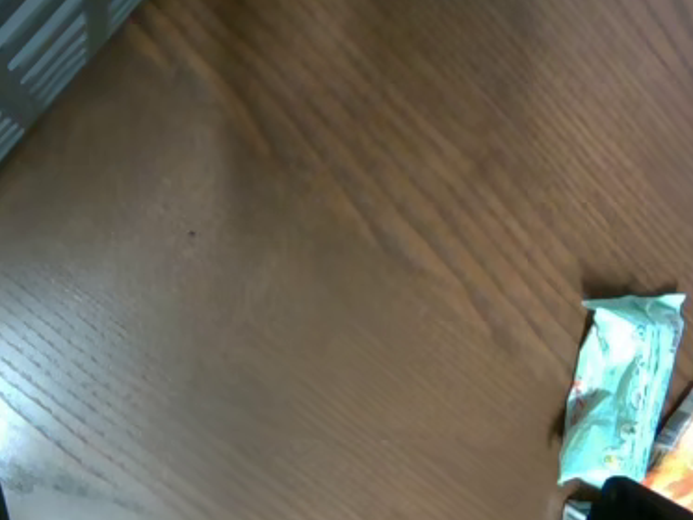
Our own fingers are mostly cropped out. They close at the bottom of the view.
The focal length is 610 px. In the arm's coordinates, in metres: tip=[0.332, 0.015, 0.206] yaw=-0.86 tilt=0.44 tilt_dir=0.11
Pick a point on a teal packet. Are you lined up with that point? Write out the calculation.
Teal packet: pixel (634, 337)
Spot straight below the gripper: (182, 326)
Gap right in the picture ≈ 0.242 m
Gap up in the picture ≈ -0.007 m
Picture right, in the arm's axes = (cos(yaw), sin(yaw)) = (cos(-0.86), sin(-0.86)) = (0.652, -0.758)
Picture up, in the arm's axes = (-sin(yaw), cos(yaw)) = (0.758, 0.652)
Move = gap right × picture right + gap up × picture up = 0.242 × (0.652, -0.758) + (-0.007) × (0.758, 0.652) = (0.152, -0.188) m
Goal = tip + move = (0.332, 0.015) + (0.152, -0.188) = (0.484, -0.173) m
Length of the move = √(0.152² + (-0.188)²) = 0.242 m
Lined up (within 0.02 m)? 0.242 ≥ 0.02, so no
